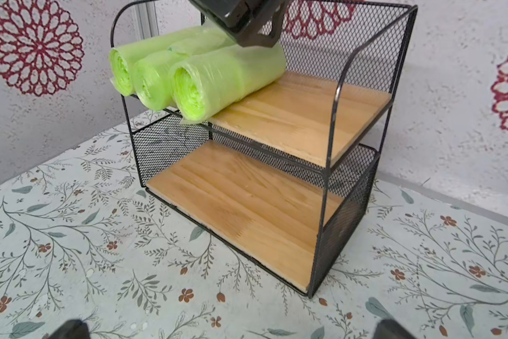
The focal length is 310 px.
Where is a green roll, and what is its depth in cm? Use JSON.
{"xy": [220, 76], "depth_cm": 30.2}
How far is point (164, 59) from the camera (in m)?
0.32
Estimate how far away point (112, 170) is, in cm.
55.1
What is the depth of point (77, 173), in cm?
54.8
